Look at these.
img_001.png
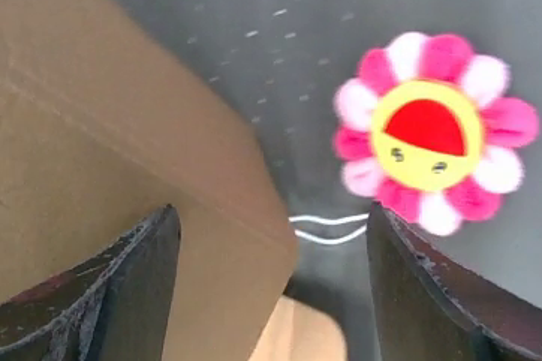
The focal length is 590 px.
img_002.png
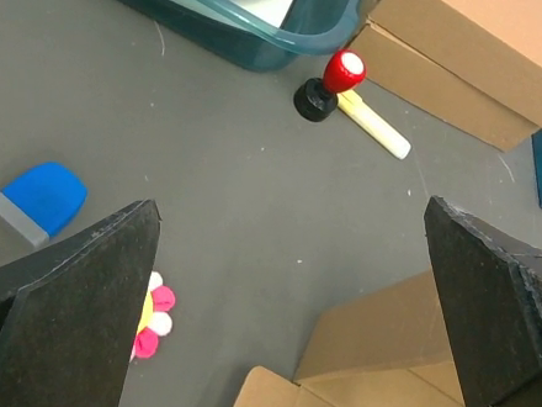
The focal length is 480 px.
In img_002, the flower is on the left.
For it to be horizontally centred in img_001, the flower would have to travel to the left.
